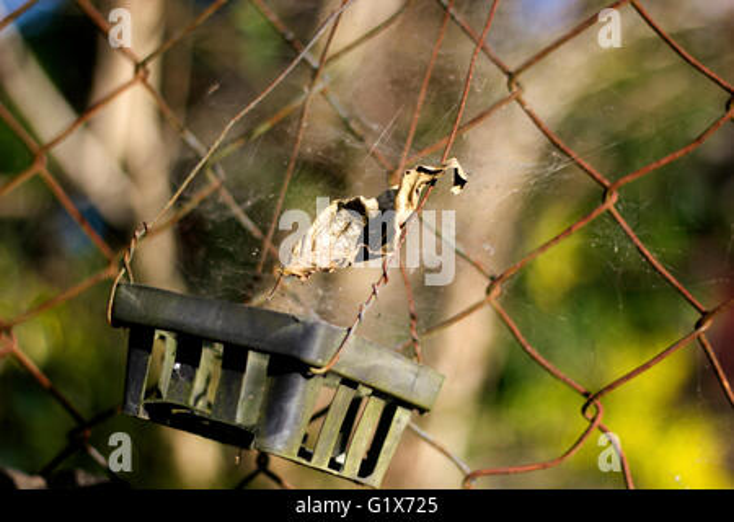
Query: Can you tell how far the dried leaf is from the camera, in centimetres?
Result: 51.5
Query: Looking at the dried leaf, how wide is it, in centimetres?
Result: 3.0
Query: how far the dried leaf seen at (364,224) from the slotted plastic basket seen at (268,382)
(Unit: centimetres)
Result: 8.7
